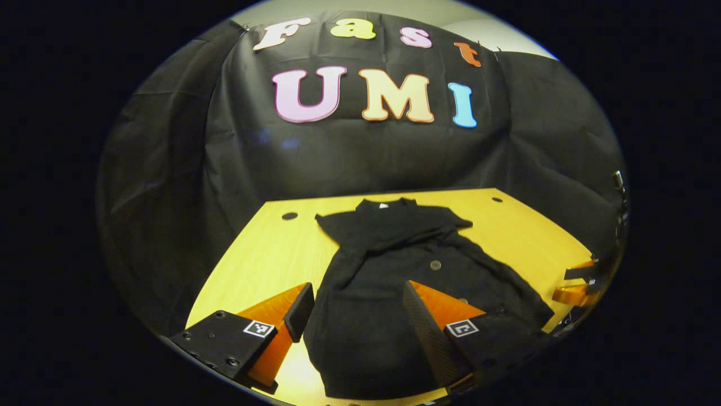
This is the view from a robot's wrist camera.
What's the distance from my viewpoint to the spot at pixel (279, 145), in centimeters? 64
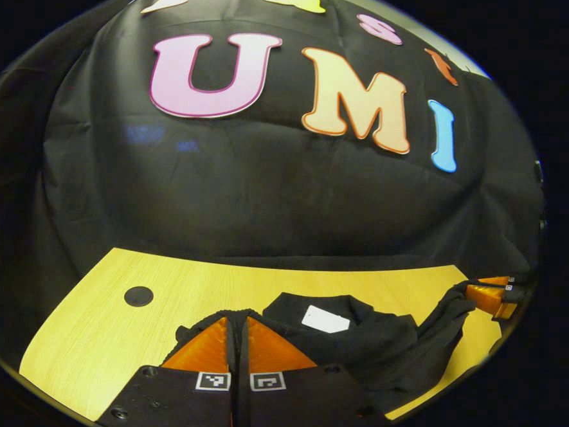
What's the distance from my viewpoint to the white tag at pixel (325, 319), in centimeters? 29
